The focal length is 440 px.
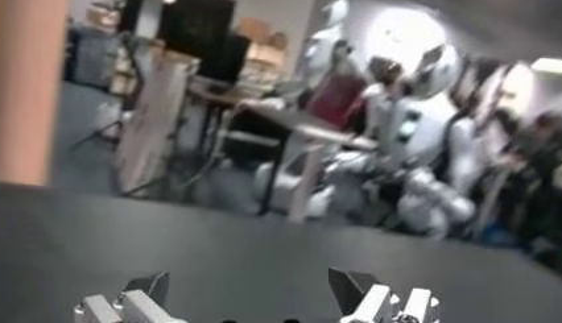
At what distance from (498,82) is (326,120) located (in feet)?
3.946

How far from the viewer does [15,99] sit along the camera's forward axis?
1485 millimetres

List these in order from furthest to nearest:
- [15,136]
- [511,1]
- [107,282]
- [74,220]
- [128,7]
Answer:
1. [511,1]
2. [128,7]
3. [15,136]
4. [74,220]
5. [107,282]

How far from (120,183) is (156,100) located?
2.042 feet

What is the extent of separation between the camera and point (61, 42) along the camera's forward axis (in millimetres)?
1249

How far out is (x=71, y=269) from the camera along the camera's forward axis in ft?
1.238

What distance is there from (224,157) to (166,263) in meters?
3.674

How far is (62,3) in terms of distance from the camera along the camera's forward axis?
48.25 inches

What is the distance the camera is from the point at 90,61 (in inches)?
215.17

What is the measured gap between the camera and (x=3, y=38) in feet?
5.051

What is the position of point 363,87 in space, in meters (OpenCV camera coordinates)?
(0.340, -0.309, 1.885)

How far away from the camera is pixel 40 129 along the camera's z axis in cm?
133.4

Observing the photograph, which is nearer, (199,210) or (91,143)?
(199,210)

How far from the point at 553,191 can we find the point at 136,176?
2.871 m

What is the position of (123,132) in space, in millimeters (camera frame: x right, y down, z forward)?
(-1171, -214, 3109)

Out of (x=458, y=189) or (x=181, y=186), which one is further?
(x=181, y=186)

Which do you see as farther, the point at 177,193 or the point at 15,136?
the point at 177,193

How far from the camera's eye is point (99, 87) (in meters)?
5.519

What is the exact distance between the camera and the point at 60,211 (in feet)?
1.540

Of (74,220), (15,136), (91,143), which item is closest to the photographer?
(74,220)

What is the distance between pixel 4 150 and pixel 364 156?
5.420 feet

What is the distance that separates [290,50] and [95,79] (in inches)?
112.81

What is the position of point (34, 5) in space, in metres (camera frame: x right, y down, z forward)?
(-0.809, -0.512, 1.353)
